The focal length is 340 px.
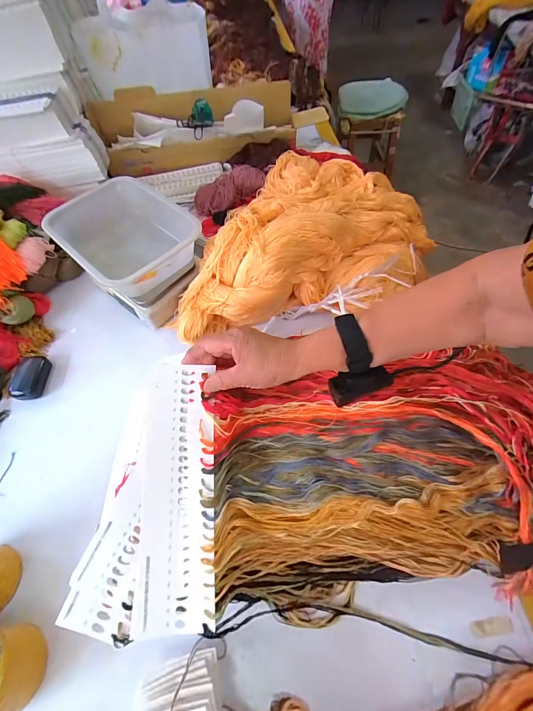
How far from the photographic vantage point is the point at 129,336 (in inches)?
25.35

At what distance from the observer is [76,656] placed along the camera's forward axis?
0.428m

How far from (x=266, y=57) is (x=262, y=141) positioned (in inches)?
20.96

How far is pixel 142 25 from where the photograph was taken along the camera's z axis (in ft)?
2.273

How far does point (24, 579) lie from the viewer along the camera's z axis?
465 mm

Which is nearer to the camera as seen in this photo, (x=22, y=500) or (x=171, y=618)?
(x=171, y=618)

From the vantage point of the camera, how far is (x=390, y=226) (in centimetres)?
63.7

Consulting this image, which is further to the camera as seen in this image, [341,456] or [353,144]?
[353,144]

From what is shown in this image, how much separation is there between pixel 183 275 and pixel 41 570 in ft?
1.637

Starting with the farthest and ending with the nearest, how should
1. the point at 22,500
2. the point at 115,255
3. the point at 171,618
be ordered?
the point at 115,255, the point at 22,500, the point at 171,618

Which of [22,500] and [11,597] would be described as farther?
[22,500]

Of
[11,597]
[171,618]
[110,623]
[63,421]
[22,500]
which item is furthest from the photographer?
[63,421]

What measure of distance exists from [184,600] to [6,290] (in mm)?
600

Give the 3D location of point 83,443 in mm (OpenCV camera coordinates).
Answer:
(-305, 142, 568)

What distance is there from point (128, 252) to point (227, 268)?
0.268 meters

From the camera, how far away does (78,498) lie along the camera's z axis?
0.531 metres

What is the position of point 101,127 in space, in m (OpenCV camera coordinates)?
(-0.431, -0.601, 0.840)

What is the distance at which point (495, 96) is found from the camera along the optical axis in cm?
182.7

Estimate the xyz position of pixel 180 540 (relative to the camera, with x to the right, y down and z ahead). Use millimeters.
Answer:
(-95, 200, 384)

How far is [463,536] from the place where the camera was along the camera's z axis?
0.402 m

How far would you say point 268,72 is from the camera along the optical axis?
1085 mm

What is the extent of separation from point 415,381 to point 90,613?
47.2 cm

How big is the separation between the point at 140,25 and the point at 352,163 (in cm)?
55.9
